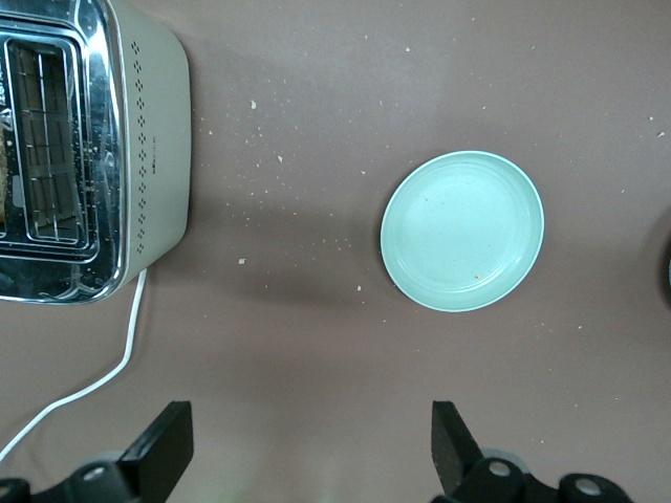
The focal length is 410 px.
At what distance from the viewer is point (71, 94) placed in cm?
27.6

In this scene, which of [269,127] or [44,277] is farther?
[269,127]

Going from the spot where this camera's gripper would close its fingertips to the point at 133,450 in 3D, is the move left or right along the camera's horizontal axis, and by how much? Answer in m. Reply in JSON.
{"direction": "left", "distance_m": 0.049}

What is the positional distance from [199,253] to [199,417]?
243 mm

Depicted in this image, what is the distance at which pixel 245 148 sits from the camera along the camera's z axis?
18.35 inches

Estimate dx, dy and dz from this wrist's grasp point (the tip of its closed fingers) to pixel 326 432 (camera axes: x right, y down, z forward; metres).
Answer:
(-0.008, 0.194, 0.423)

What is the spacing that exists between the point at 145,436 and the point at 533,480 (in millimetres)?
111

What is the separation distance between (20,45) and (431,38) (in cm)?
37.1

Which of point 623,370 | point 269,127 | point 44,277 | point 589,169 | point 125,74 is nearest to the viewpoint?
point 125,74

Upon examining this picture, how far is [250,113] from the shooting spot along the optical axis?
1.495 feet

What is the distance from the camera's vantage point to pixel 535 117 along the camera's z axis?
471mm

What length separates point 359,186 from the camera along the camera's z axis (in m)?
0.485

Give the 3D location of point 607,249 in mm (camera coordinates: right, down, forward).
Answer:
(349, -8, 524)

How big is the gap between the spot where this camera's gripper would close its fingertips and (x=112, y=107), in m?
0.251

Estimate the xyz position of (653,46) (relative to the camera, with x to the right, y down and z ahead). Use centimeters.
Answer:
(35.4, -23.5, 45.5)

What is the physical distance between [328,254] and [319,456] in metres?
0.314

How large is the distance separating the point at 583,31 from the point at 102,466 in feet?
1.856

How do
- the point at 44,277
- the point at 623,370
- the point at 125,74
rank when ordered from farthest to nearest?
the point at 623,370, the point at 44,277, the point at 125,74

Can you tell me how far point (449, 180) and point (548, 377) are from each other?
327 millimetres

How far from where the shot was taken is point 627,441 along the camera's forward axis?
61.7 cm

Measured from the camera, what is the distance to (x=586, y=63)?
456 mm

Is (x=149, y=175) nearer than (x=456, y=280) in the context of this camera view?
Yes

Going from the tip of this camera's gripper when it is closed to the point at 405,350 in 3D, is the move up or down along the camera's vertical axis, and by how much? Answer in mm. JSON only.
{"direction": "down", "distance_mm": 67}

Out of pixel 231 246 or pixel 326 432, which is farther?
pixel 326 432

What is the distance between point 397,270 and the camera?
0.505 metres

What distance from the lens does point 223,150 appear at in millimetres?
466

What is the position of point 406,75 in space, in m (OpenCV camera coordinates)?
(0.075, -0.201, 0.452)
